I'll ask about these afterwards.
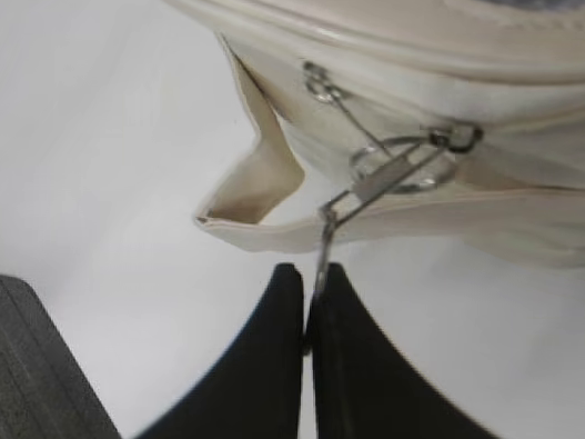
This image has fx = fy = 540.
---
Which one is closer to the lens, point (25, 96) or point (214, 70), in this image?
Point (214, 70)
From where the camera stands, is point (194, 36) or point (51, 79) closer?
Point (194, 36)
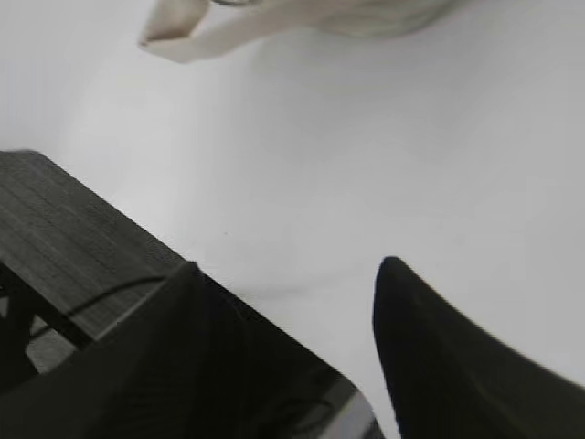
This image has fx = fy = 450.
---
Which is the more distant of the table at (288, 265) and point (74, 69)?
Point (74, 69)
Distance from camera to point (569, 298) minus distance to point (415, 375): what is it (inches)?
4.8 inches
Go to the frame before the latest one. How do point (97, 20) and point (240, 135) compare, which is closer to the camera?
Point (240, 135)
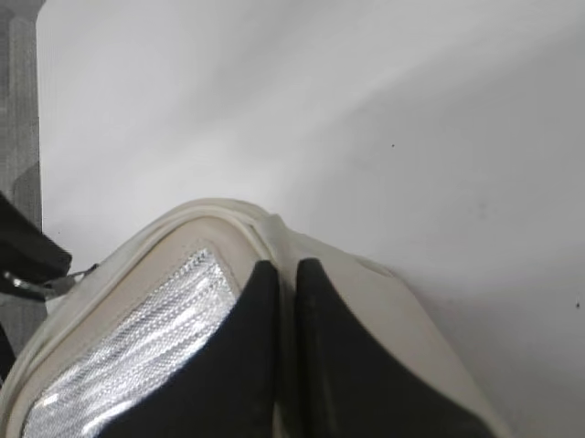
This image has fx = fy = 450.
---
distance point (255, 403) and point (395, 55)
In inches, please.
9.0 inches
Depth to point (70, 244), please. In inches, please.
14.6 inches
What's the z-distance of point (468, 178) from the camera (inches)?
8.4 inches
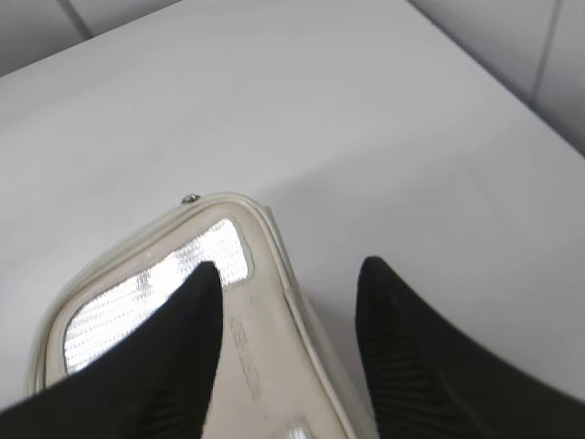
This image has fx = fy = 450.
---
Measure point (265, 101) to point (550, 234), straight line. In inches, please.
11.8 inches
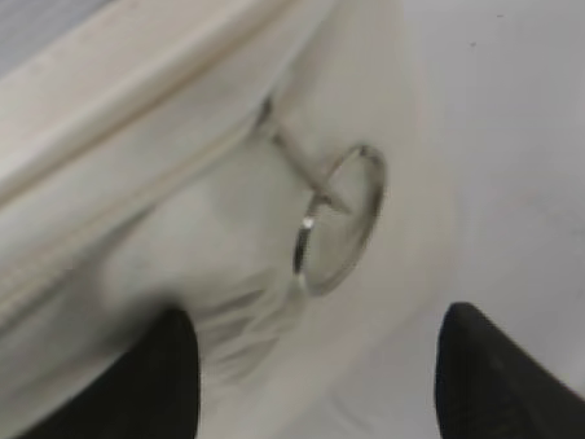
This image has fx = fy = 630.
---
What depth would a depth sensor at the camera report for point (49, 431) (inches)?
3.2 inches
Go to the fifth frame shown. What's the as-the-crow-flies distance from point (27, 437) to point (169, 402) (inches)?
1.0 inches
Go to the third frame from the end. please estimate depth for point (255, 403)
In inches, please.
2.4 inches
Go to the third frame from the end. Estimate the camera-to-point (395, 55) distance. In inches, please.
9.9 inches
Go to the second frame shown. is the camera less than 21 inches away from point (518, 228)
Yep
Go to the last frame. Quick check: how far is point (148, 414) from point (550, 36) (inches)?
8.7 inches
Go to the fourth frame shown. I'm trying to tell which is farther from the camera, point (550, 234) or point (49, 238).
Point (49, 238)
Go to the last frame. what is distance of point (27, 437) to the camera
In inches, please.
3.1 inches
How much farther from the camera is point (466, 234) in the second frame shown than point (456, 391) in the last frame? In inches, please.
4.9 inches
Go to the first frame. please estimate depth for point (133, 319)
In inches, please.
10.5 inches
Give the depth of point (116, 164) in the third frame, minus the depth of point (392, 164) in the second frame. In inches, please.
4.9 inches
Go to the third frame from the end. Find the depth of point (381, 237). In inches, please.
8.9 inches
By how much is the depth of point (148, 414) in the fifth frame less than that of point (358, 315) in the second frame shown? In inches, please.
6.4 inches
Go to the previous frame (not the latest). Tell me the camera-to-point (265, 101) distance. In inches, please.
19.2 inches
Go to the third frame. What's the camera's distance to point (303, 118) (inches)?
10.9 inches
